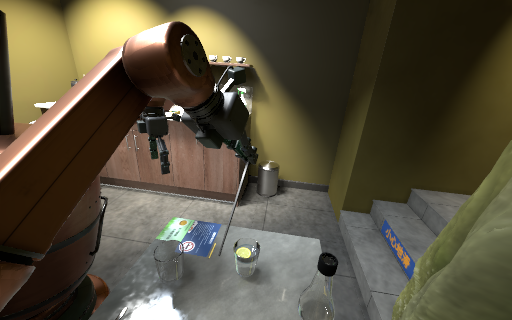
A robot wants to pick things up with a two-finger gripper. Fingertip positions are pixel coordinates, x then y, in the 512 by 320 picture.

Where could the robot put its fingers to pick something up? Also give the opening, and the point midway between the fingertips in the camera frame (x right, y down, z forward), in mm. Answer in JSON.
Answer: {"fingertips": [[231, 263], [261, 264]], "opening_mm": 85, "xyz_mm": [-27, 302, 606]}

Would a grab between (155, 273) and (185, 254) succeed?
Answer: Yes

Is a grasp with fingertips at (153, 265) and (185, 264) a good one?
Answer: Yes

